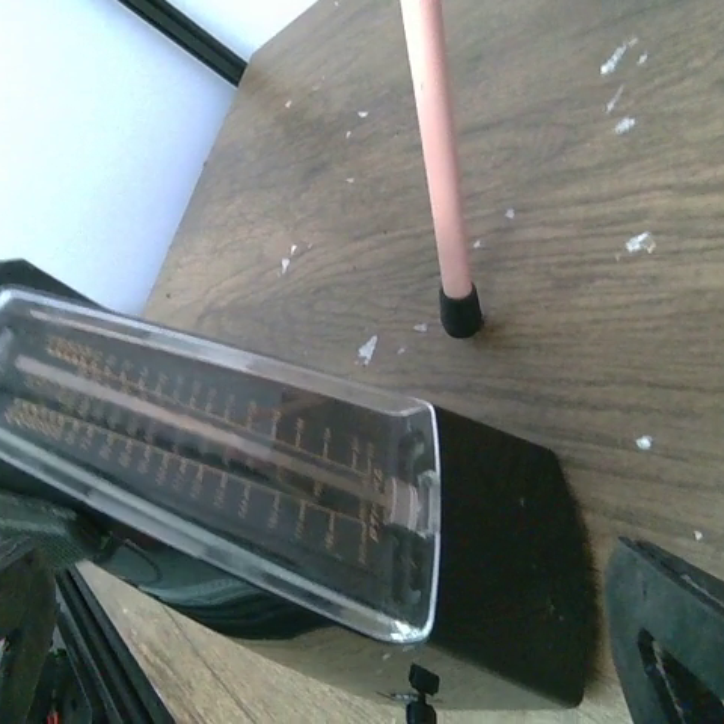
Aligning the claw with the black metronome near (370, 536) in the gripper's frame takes 1 centimeter right and 4 centimeters down.
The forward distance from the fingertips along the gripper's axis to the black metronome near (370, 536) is 5 centimeters.
